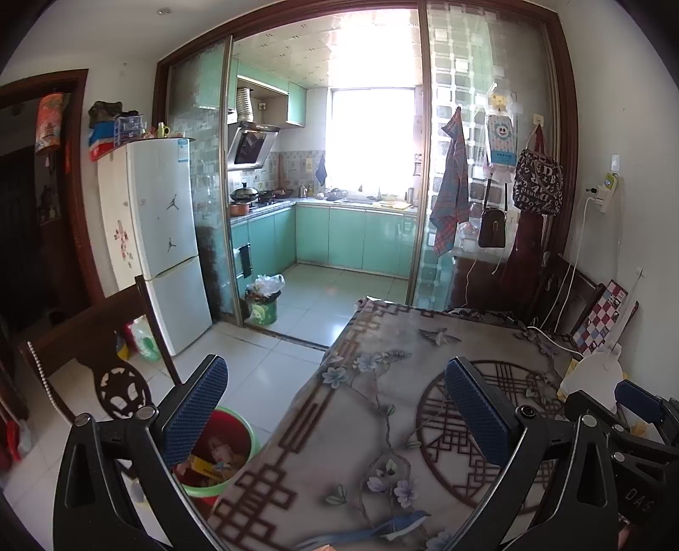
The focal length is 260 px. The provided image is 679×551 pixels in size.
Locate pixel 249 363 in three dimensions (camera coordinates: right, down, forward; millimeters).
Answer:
(-556, 555, 1592)

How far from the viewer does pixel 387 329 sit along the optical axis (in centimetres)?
72.7

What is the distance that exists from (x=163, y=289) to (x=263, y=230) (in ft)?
4.073

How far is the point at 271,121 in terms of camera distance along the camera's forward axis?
268.2cm

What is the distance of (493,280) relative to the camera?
1145 millimetres

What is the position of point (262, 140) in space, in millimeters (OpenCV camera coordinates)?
(-800, -1539, 2523)

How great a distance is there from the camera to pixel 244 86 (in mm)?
1997

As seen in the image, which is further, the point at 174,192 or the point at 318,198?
the point at 318,198

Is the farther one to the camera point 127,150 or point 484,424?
point 127,150

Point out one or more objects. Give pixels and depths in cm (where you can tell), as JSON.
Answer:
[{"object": "wooden chair", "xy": [98, 360]}, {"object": "table", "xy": [382, 424], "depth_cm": 43.6}, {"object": "green kitchen bin", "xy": [261, 303], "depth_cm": 190.2}, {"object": "fridge", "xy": [166, 237], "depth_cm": 136.4}]

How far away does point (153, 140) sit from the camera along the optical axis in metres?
1.080

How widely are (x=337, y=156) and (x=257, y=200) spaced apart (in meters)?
1.174

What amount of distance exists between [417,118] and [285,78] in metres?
1.613

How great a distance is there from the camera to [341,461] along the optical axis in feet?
1.193

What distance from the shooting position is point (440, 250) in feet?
3.910

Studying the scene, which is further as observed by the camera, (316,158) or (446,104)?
(316,158)

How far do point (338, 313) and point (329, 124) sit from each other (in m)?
2.401

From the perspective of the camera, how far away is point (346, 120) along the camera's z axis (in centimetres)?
287.0
